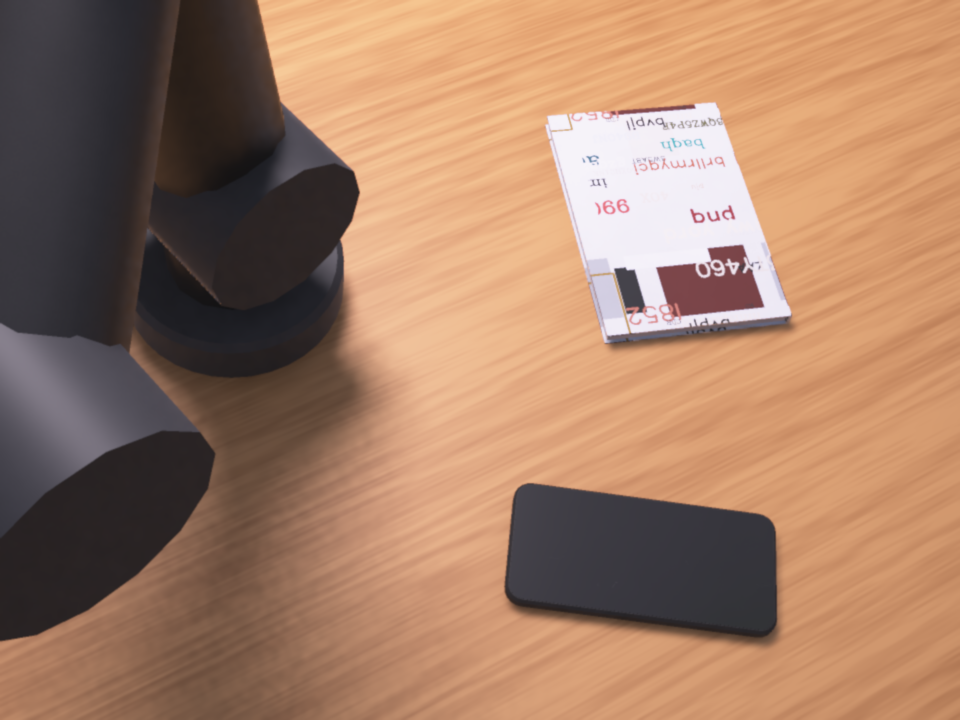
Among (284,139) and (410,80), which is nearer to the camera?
(284,139)

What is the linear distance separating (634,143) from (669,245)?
8.4cm

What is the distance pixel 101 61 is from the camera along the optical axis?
0.466 metres

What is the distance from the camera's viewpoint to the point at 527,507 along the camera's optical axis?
2.522 feet

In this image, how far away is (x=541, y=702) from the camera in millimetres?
720

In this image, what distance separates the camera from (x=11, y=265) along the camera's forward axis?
45.0 centimetres

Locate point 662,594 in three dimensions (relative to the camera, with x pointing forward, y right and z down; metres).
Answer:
(0.750, 0.100, 0.128)

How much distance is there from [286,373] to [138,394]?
354 millimetres

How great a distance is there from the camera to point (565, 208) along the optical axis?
0.891 meters

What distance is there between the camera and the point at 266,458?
0.778 metres

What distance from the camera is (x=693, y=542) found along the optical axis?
2.519 ft

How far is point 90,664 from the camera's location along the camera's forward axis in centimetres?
70.7

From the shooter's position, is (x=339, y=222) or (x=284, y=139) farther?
(x=339, y=222)

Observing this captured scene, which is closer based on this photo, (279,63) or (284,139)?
(284,139)

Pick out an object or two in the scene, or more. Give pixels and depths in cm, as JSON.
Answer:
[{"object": "phone", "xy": [642, 560], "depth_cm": 75.9}]

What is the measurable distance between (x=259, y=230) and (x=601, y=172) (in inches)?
11.11

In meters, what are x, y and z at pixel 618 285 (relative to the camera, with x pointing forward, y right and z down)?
(0.852, 0.086, -0.046)

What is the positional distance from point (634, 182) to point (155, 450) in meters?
0.513
